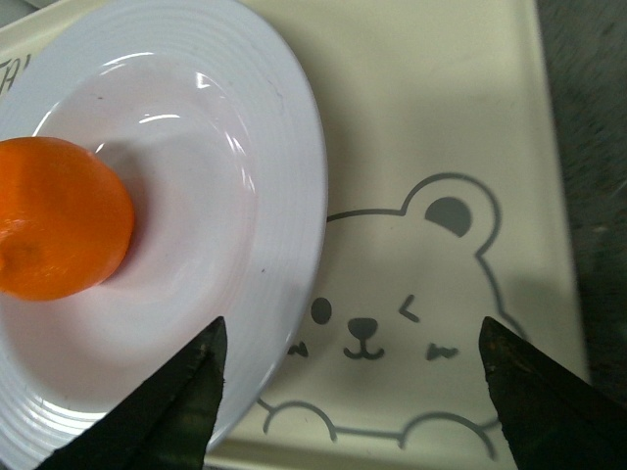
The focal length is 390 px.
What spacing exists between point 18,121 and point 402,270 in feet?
0.733

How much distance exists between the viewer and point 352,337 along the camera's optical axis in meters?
0.146

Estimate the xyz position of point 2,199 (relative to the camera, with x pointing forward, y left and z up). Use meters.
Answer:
(0.142, 0.114, 0.015)

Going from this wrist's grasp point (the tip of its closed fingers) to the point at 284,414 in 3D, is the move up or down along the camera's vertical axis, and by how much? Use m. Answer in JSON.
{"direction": "down", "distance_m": 0.044}

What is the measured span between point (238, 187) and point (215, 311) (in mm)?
55

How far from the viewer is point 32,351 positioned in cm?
19.4

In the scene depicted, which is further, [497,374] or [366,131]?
[366,131]

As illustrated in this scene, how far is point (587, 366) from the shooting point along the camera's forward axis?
11.7 cm

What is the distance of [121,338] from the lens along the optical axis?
183 mm

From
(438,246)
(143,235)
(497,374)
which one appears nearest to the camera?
(497,374)

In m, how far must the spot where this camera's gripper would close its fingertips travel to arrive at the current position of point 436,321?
0.050

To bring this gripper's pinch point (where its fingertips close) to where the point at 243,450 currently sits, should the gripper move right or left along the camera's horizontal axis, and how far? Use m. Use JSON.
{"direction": "left", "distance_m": 0.035}

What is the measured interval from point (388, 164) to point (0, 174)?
147 mm

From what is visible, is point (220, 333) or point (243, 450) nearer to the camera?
point (220, 333)

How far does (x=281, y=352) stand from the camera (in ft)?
0.424

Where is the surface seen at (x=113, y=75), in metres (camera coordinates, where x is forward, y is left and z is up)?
(0.195, 0.101, 0.083)

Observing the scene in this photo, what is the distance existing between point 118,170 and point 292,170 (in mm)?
114

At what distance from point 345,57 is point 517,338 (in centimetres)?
13.6

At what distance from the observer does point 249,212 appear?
0.554 ft

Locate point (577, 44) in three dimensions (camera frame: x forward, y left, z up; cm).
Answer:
(13.8, -9.4, 7.0)

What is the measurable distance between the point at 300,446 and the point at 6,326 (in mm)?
172

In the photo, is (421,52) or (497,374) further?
(421,52)

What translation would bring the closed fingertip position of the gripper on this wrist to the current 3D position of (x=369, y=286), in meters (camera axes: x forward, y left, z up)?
(0.048, -0.013, 0.005)

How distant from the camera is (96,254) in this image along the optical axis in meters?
0.167

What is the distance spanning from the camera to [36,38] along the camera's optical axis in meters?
0.252

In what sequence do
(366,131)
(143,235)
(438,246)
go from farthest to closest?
1. (143,235)
2. (366,131)
3. (438,246)

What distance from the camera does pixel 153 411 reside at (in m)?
0.067
